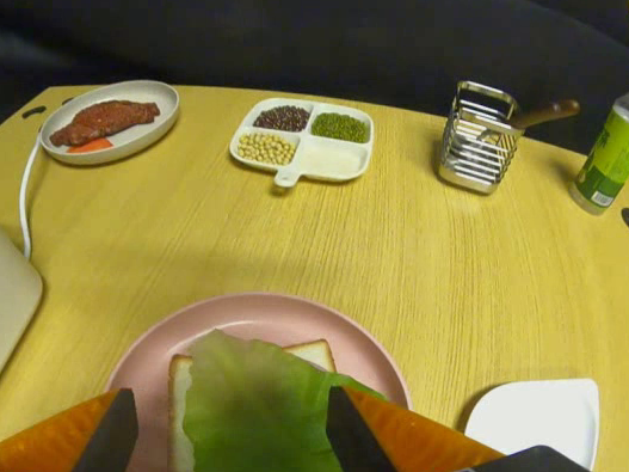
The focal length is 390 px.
Of pixel (306,79) and pixel (261,225), the one in front from the camera's view is pixel (261,225).
The estimated depth of pixel (150,161) from the camera is 45 centimetres.
Pixel (365,77) lies at roughly 58 centimetres from the camera.
In this photo, of pixel (102,26) and pixel (515,206), the one closer to the camera is pixel (515,206).
The depth at pixel (547,148) is 53 centimetres.
